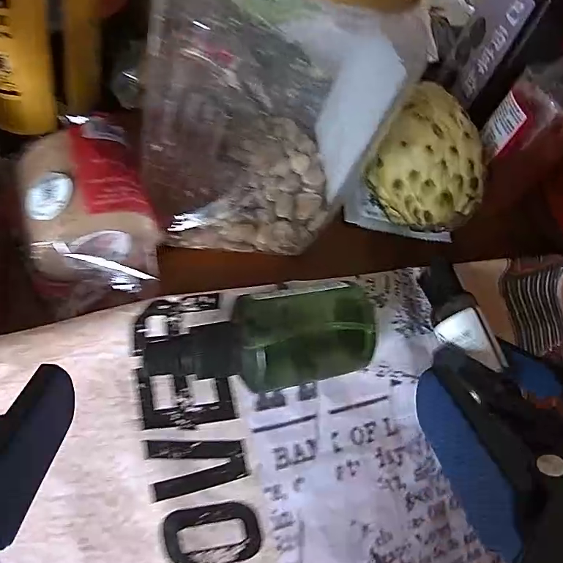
Tip to tip, the small dark green bottle @ <310, 332> measures about 9.6 cm.
